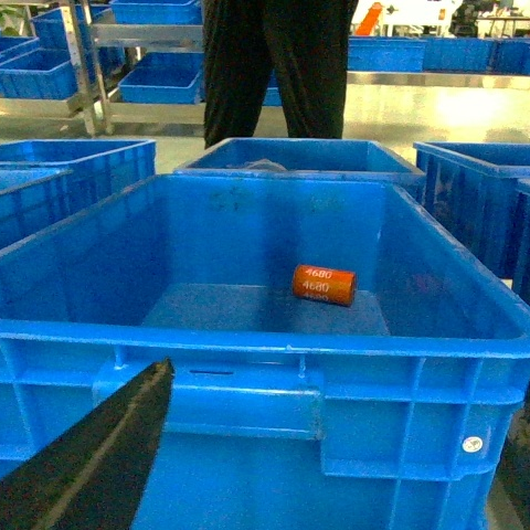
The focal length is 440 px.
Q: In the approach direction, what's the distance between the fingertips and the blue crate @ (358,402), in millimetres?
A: 80 mm.
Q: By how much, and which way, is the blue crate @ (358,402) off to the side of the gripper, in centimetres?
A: Right: 2 cm.
